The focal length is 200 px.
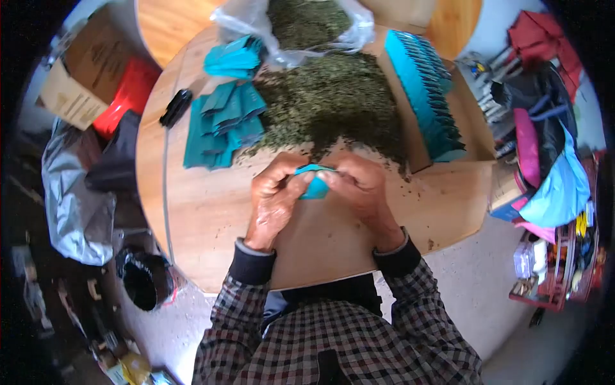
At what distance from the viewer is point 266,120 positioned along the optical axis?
36.5cm

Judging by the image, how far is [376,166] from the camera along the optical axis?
259 millimetres

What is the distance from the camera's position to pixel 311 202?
393 mm

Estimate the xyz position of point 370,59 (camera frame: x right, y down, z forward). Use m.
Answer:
(0.169, -0.393, 0.431)

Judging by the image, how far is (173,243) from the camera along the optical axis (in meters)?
0.35

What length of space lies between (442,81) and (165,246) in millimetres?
693

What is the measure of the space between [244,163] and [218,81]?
0.25m

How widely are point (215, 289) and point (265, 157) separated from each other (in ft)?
0.95

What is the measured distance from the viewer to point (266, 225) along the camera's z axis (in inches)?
10.98

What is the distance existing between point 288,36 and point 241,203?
1.339ft

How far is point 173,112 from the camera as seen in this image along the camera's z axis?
0.36 meters

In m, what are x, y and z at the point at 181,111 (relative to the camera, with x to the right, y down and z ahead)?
(-0.317, -0.217, 0.372)

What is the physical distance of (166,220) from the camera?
35.2 centimetres

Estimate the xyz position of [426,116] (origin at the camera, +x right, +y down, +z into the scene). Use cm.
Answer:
(21.5, -15.6, 29.6)

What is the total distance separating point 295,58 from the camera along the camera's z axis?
0.35 metres

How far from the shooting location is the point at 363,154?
396 millimetres

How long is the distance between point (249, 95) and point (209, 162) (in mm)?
165

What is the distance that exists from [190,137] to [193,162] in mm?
60
